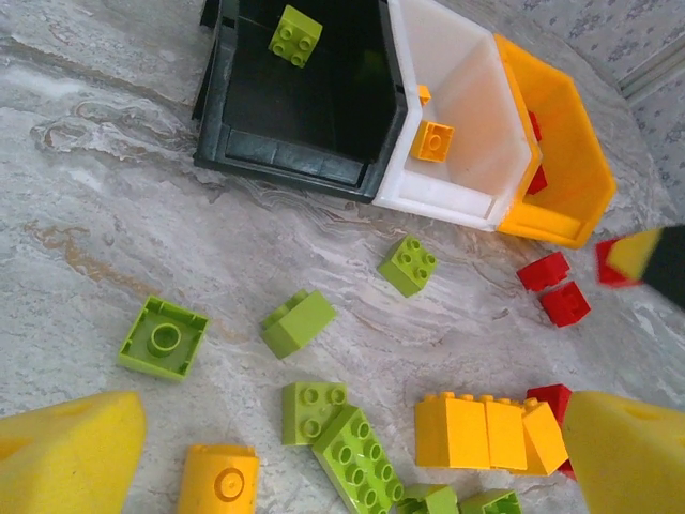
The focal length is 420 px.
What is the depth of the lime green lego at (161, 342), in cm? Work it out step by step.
Actual size ≈ 3.3 cm
Endpoints: (149, 373), (177, 305)
Size in pixels = √((177 - 149)² + (373 - 305)²) = 74 px
Distance from the camera = focal length · actual size / size in pixels = 420 · 3.3 / 74 = 18.7 cm
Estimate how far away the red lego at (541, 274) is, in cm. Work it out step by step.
Actual size ≈ 4.1 cm
Endpoints: (524, 283), (566, 263)
Size in pixels = √((566 - 524)² + (283 - 263)²) = 47 px
Distance from the camera = focal length · actual size / size in pixels = 420 · 4.1 / 47 = 36.6 cm
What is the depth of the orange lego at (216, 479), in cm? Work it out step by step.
Actual size ≈ 3.4 cm
Endpoints: (182, 478), (257, 481)
Size in pixels = √((257 - 182)² + (481 - 478)²) = 75 px
Distance from the camera = focal length · actual size / size in pixels = 420 · 3.4 / 75 = 19.0 cm
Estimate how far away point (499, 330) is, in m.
0.348
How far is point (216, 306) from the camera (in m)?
0.239
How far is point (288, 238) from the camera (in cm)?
28.1
